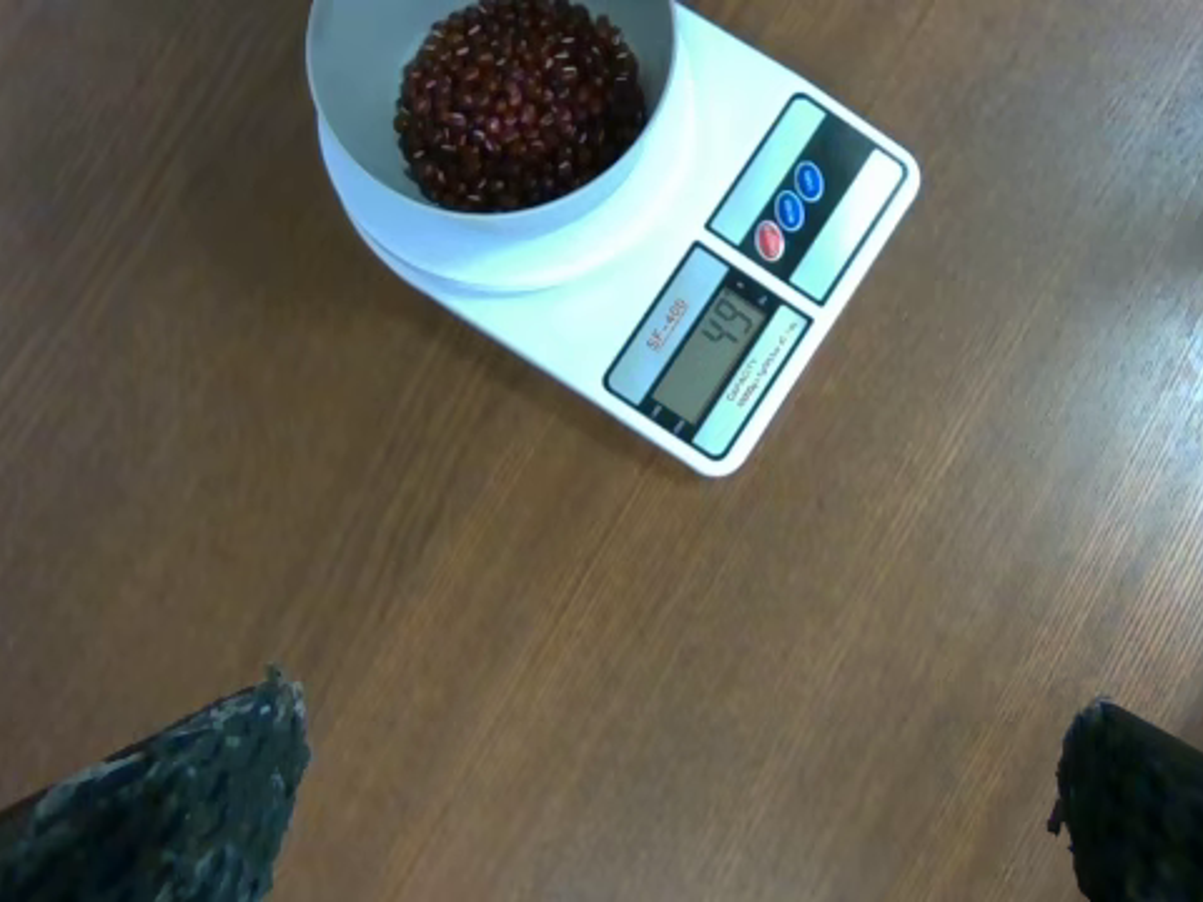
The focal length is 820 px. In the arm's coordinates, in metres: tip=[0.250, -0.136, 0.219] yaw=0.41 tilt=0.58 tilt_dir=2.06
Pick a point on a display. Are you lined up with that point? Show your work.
Display: pixel (713, 357)
Spot straight below the gripper: (719, 608)
Error right in the image ≈ -0.003 m
Error up in the image ≈ 0.097 m
Image right, in the arm's axes = (cos(yaw), sin(yaw)) = (cos(0.41), sin(0.41)) = (0.917, 0.399)
Image up, in the arm's axes = (-sin(yaw), cos(yaw)) = (-0.399, 0.917)
Move = error right · image right + error up · image up = -0.003 · (0.917, 0.399) + 0.097 · (-0.399, 0.917) = (-0.041, 0.088) m
Target = tip + move = (0.250, -0.136) + (-0.041, 0.088) = (0.209, -0.048) m
Distance to move = √((-0.041)² + 0.088²) = 0.097 m
Lined up (within 0.02 m)? 0.097 ≥ 0.02, so no
